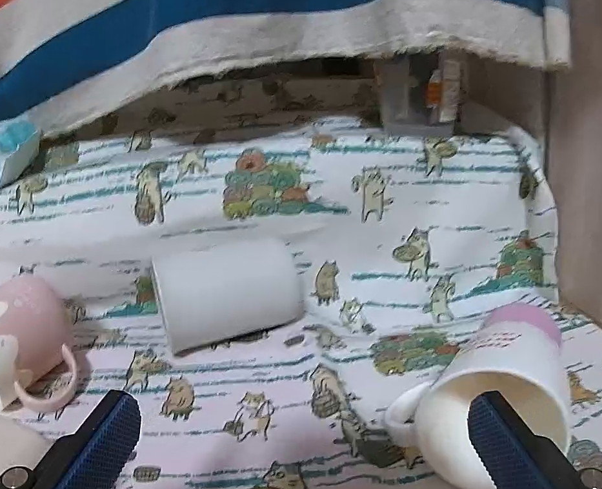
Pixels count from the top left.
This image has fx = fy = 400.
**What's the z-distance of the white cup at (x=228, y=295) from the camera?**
~28.7 centimeters.

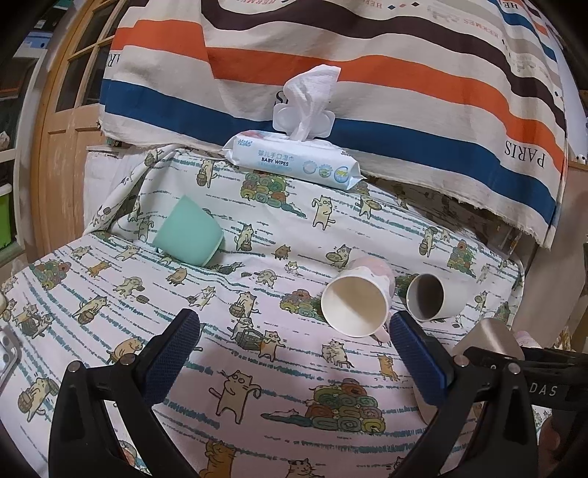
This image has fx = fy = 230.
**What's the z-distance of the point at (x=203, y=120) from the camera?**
~32.5 centimeters.

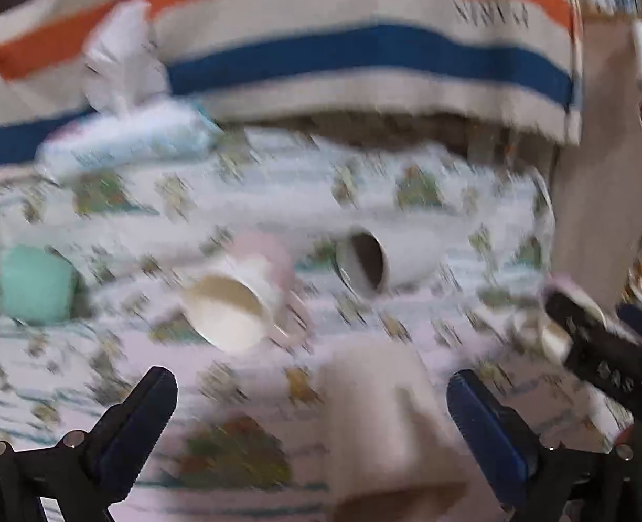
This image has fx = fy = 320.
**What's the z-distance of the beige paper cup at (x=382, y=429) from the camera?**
~13.9 centimeters.

